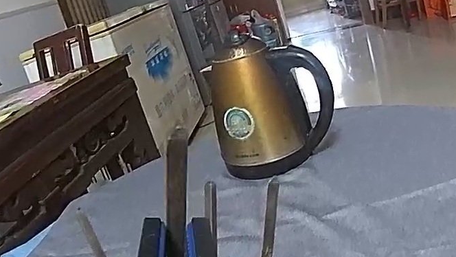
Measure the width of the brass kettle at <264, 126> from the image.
Approximately 192 mm
